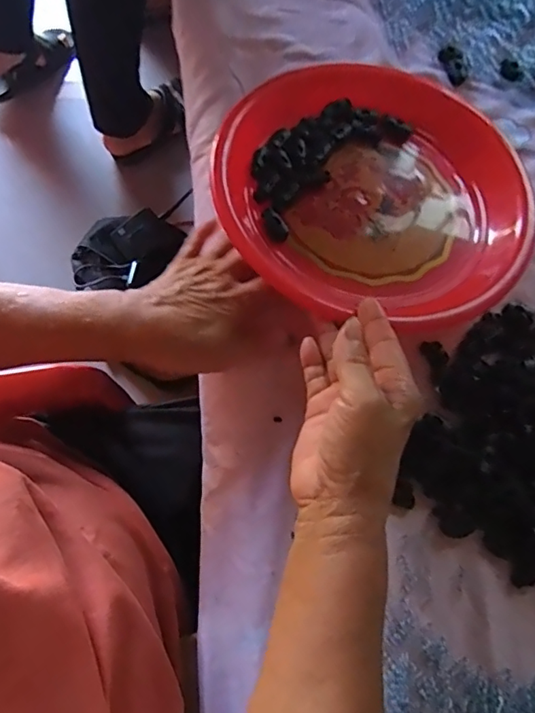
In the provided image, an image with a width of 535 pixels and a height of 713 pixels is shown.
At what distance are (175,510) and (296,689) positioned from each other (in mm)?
197

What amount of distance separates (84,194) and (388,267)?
2.938ft

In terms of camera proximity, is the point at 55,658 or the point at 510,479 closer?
the point at 55,658

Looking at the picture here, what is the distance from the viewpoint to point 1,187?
3.575 feet

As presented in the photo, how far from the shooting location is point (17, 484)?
0.911 feet

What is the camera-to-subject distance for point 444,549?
15.29 inches

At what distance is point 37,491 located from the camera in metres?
0.30

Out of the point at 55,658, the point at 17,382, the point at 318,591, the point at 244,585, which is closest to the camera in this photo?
the point at 55,658

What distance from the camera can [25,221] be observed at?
1123 mm

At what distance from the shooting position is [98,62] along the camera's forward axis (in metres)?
0.86

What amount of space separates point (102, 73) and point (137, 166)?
195mm

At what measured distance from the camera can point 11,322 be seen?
33.5 centimetres

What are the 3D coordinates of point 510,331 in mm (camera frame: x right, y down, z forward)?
(193, -18, 441)

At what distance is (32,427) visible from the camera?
1.395ft

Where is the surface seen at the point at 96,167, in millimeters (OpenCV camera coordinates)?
(-367, -399, 1110)

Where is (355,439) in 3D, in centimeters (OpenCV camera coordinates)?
(4.7, 4.6, 28.9)

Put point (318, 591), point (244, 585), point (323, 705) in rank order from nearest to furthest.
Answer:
point (323, 705)
point (318, 591)
point (244, 585)

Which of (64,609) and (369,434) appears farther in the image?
(369,434)

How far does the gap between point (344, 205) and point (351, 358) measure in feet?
0.60

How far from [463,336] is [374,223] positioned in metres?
0.12

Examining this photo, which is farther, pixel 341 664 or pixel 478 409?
pixel 478 409

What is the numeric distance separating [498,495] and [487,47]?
1.354ft

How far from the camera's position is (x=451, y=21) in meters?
0.54
